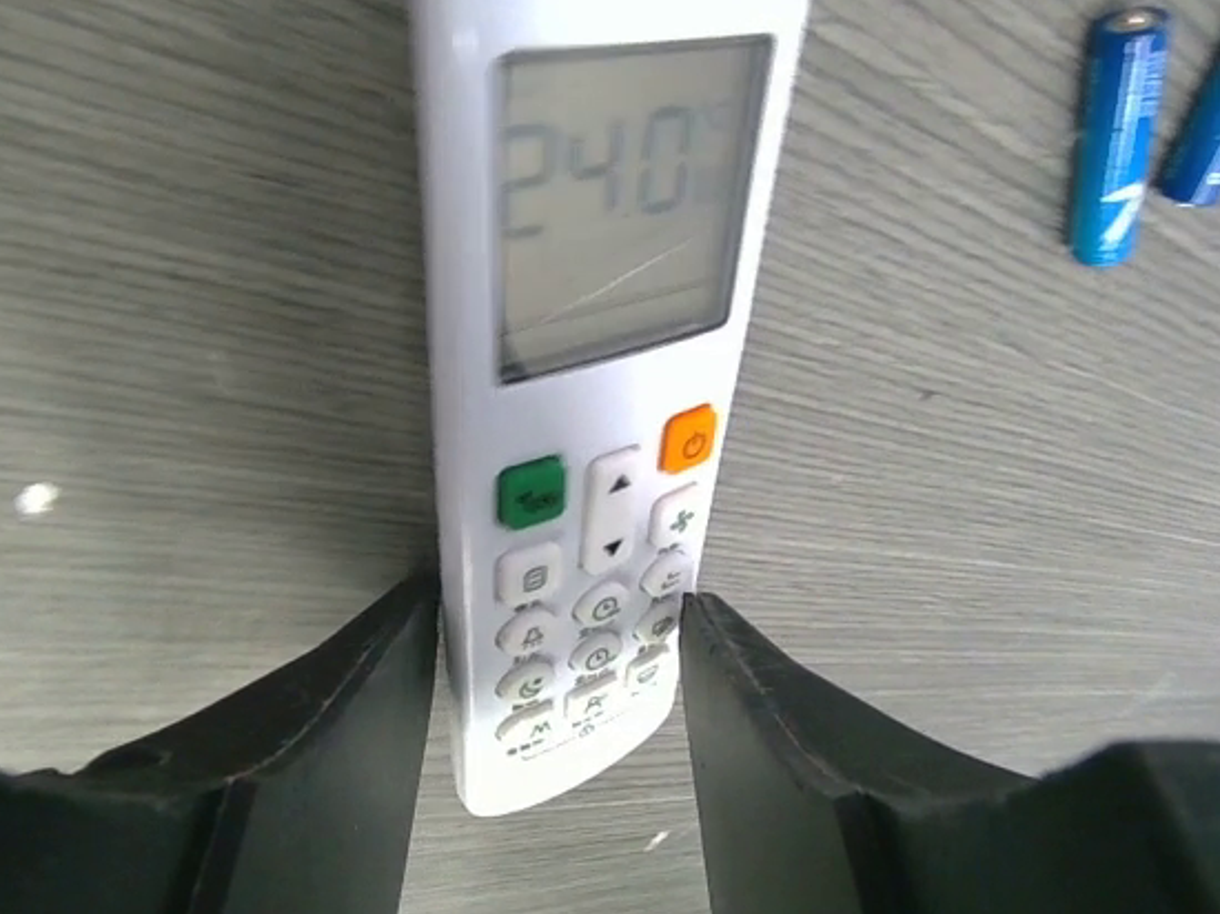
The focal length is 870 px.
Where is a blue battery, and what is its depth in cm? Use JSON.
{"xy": [1127, 41], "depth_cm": 13.4}
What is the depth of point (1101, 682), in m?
0.32
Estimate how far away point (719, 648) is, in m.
0.11
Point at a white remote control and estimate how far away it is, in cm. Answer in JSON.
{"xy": [604, 107], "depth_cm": 8.8}
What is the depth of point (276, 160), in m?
0.10
